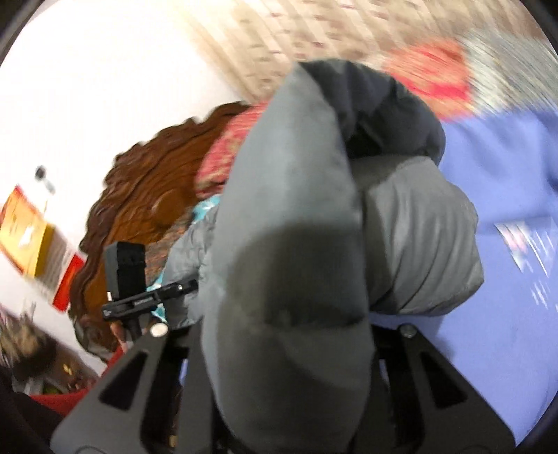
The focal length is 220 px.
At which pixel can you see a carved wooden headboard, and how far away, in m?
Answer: (x=139, y=196), 0.904 metres
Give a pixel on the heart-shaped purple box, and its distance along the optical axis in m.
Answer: No heart-shaped purple box visible.
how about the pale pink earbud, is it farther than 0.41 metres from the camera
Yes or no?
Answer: No pale pink earbud in this image.
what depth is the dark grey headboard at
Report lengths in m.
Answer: Not in this picture.
